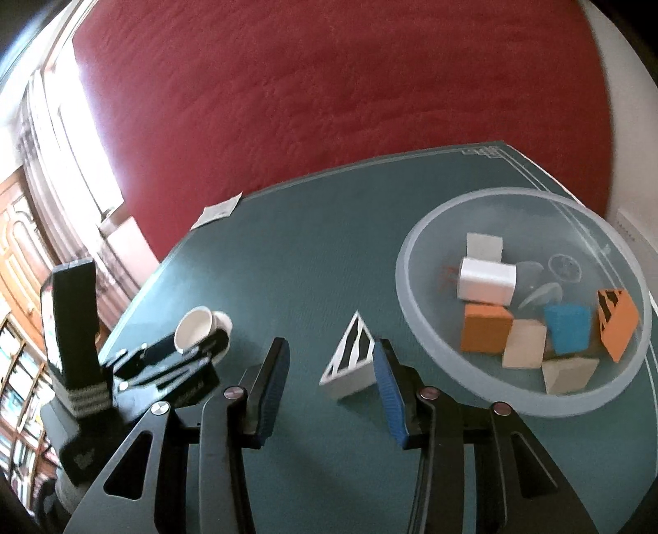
distance from the black-and-white striped triangular block located at column 350, row 357 to the point at column 441, row 80: 575 millimetres.
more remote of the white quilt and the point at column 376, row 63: No white quilt in view.
range to the point at column 304, row 370: 184 millimetres.
nearest to cam (the point at column 245, row 171|the point at column 279, row 490): The point at column 279, row 490.
